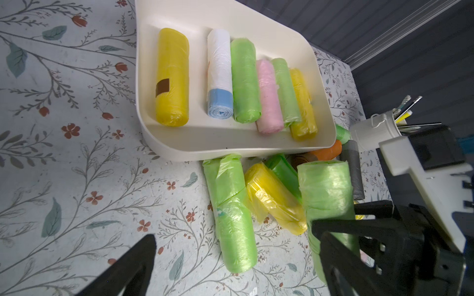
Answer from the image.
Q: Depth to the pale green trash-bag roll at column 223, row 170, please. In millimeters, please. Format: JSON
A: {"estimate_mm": 236}
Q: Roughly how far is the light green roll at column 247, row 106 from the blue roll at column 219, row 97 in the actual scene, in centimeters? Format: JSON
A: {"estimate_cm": 5.0}
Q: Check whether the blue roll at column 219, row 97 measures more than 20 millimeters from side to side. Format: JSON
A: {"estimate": true}
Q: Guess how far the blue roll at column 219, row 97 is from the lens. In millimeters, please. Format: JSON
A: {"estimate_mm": 259}
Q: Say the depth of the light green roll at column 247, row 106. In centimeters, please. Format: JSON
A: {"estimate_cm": 28.0}
